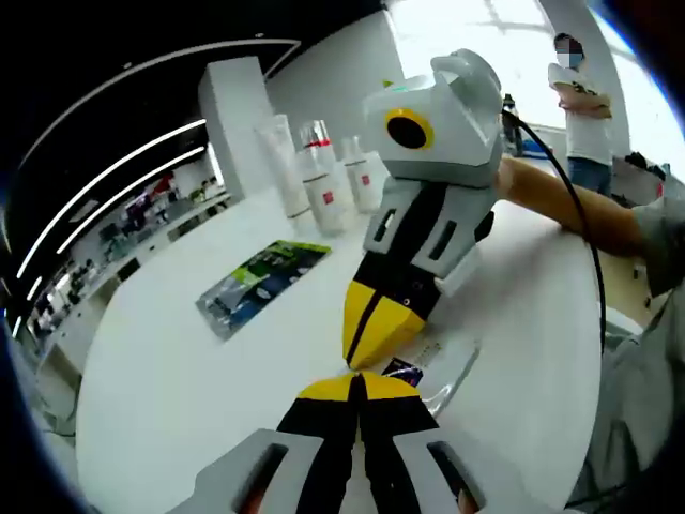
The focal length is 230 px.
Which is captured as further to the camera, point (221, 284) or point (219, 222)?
point (219, 222)

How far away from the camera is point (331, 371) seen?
0.428 feet

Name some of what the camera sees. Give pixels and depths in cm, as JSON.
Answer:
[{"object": "broad white desk", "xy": [193, 364], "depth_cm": 15.4}, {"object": "small dark sachet", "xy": [405, 372], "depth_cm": 11.8}, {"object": "flat green-and-blue packet", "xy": [260, 283], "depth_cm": 23.9}]

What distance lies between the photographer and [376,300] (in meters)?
0.127

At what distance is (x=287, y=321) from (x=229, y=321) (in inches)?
2.73

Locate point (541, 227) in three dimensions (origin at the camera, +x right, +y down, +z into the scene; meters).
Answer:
(0.229, -0.053, 0.203)

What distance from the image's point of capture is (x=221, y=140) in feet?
6.977

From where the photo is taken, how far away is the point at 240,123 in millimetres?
2068

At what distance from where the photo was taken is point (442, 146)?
95 millimetres

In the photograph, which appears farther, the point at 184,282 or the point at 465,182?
the point at 184,282

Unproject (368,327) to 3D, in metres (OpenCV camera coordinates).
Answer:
(0.008, 0.030, 0.119)

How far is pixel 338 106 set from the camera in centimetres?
244.0

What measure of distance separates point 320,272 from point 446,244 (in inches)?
5.72

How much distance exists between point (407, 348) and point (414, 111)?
13.3 cm

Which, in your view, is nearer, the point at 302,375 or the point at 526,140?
the point at 302,375

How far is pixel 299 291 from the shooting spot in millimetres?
212

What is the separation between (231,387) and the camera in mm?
131

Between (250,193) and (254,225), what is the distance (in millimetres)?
2375
